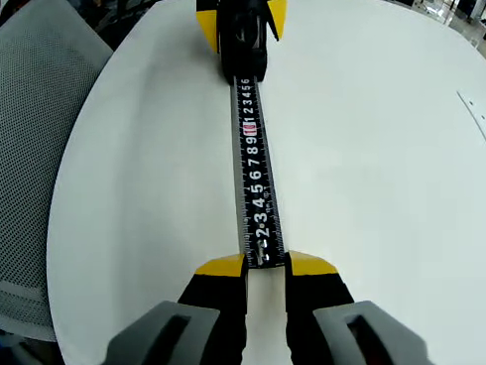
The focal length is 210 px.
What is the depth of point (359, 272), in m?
0.120
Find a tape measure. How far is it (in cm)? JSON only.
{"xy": [259, 220], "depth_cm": 12.8}
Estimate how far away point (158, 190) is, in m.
0.151
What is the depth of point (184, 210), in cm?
14.4
